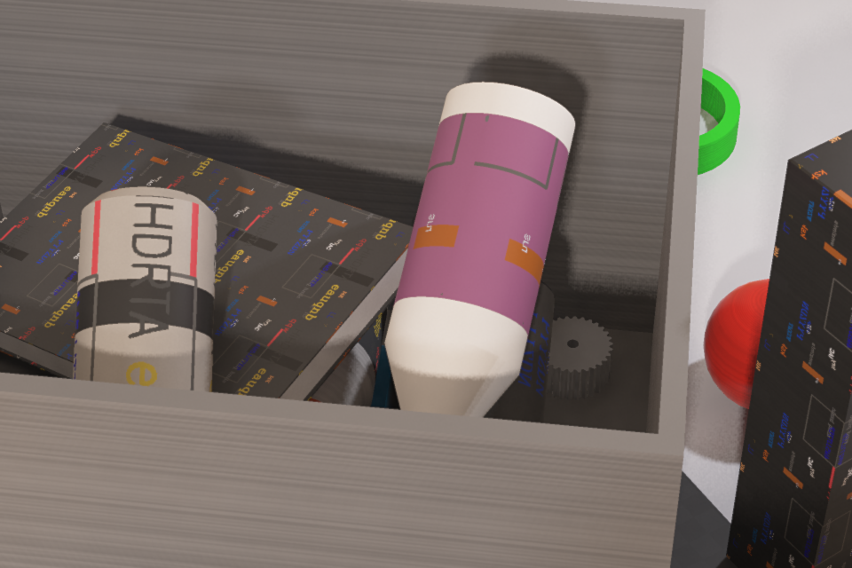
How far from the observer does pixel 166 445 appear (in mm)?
727

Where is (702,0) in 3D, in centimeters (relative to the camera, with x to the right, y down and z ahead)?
(19.8, -20.4, 130.4)

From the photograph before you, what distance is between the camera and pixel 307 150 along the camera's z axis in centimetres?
99.1

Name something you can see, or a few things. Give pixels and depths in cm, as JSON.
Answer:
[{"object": "bottle", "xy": [477, 248], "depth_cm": 78.0}]

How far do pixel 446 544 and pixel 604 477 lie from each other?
0.262 ft

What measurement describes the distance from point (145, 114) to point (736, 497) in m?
0.376

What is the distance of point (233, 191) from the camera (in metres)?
0.898

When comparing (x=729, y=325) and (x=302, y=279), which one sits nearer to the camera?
(x=302, y=279)

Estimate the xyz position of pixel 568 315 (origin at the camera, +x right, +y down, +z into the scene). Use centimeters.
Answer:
(8.2, 1.8, 104.7)

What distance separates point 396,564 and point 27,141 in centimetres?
38.6

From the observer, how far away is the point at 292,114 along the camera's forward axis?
97.5cm

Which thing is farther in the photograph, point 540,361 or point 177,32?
point 177,32

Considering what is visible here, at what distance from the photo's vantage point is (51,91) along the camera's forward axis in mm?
988

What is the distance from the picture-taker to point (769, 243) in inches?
43.72

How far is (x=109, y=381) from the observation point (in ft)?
2.527

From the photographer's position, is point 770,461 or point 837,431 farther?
point 770,461

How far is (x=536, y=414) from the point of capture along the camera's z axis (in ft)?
2.715

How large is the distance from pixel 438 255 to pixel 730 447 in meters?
0.280
